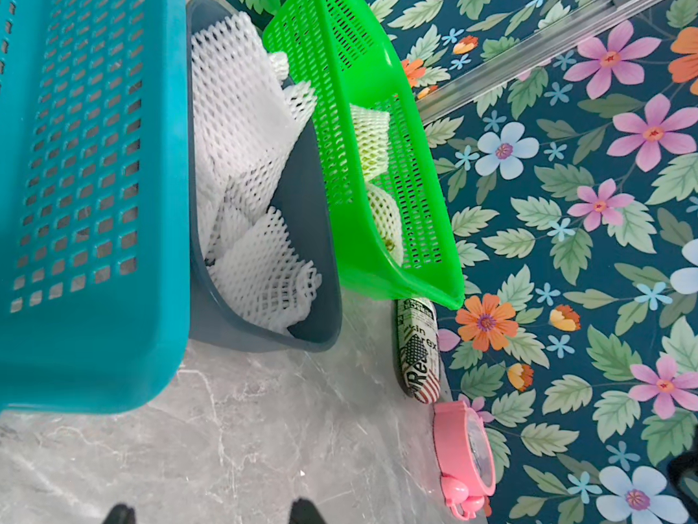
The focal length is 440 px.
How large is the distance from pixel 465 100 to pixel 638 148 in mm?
244

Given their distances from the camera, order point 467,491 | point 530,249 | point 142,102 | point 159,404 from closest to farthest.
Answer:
point 142,102, point 159,404, point 467,491, point 530,249

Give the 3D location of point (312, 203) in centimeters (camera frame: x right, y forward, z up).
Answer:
(-3.5, 39.0, 4.7)

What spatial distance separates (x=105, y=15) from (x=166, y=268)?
0.155m

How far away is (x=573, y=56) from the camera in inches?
31.37

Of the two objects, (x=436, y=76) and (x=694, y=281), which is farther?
(x=436, y=76)

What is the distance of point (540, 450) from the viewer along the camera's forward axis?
0.762 meters

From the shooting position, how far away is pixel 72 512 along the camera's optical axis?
0.178 meters

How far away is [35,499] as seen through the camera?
0.165 meters

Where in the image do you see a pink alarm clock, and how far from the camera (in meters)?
(465, 465), 0.611 meters

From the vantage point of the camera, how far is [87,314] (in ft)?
0.495

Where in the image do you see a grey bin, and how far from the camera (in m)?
(319, 202), 0.388 m

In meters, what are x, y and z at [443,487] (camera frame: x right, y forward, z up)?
(0.112, 0.612, -0.273)

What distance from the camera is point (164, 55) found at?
184 mm

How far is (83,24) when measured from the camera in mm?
216

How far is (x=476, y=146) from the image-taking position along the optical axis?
2.784 ft

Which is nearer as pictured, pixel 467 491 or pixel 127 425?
pixel 127 425

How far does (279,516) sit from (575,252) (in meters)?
0.614

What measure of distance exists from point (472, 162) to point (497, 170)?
4.2 centimetres
